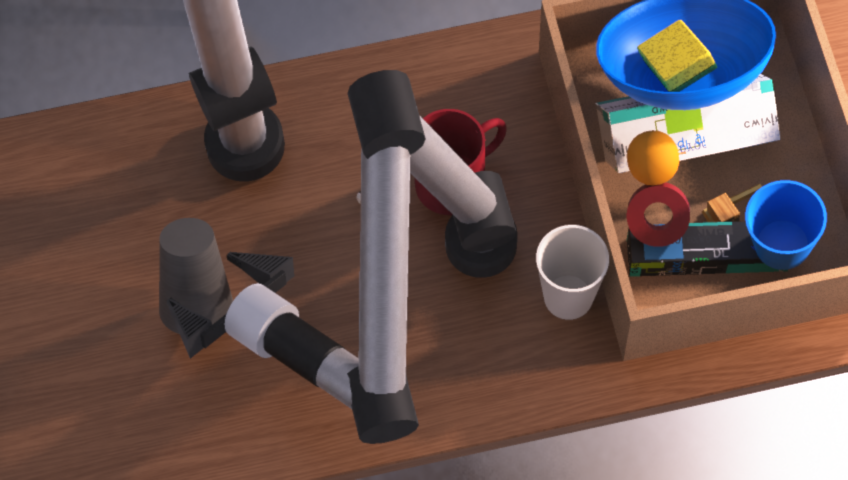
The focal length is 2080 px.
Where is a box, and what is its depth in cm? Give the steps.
Location: (698, 252)
Endpoints: (706, 223), (707, 273)
Span in pixels = sqrt((707 - 706)^2 + (273 - 223)^2) = 50 px
Real span: about 5.6 cm
Depth = focal length * real span / span in pixels = 2080 * 5.6 / 50 = 233.0 cm
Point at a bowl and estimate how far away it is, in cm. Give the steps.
Location: (714, 26)
Endpoints: (596, 55), (770, 55)
Span in pixels = 770 - 596 = 174 px
Real span: about 19.2 cm
Depth = focal length * real span / span in pixels = 2080 * 19.2 / 174 = 229.5 cm
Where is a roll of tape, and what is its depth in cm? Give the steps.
Location: (662, 231)
Endpoints: (627, 214), (689, 214)
Span in pixels = 689 - 627 = 62 px
Real span: about 6.8 cm
Depth = focal length * real span / span in pixels = 2080 * 6.8 / 62 = 228.1 cm
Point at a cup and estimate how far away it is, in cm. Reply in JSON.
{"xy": [571, 269], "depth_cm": 232.4}
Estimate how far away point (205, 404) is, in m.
2.29
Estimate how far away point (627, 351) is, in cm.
227.2
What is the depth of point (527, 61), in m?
2.45
